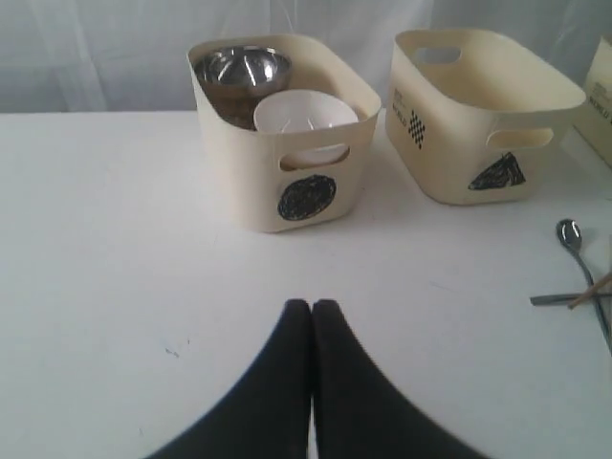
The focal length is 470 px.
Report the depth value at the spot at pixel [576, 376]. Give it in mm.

Roughly 417 mm from the viewpoint.

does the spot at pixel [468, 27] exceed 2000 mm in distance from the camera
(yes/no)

no

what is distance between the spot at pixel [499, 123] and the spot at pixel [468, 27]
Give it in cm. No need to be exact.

I get 36 cm.

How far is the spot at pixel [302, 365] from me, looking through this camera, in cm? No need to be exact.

9 cm.

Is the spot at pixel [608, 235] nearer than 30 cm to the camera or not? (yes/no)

no

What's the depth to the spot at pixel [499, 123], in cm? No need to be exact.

50 cm.

